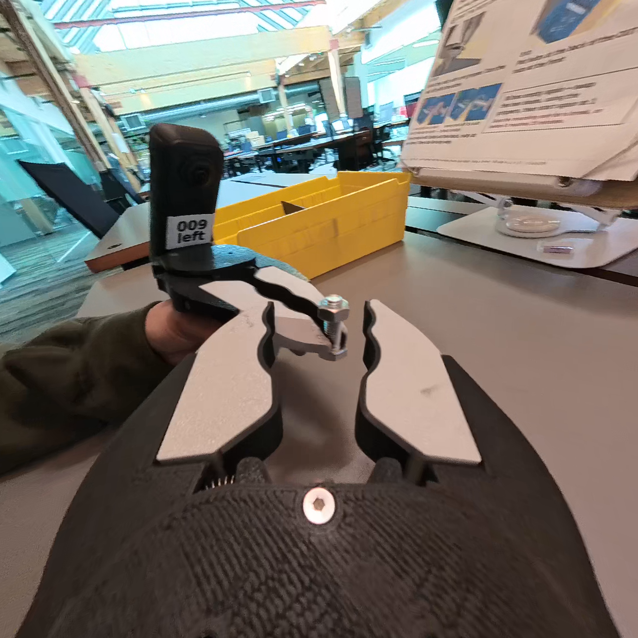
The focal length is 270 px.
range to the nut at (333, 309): 14cm.
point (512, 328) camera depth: 25cm.
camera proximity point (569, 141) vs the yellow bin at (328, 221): Point (569, 141).
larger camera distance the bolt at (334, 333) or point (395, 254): Point (395, 254).
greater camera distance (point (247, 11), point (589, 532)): Point (247, 11).
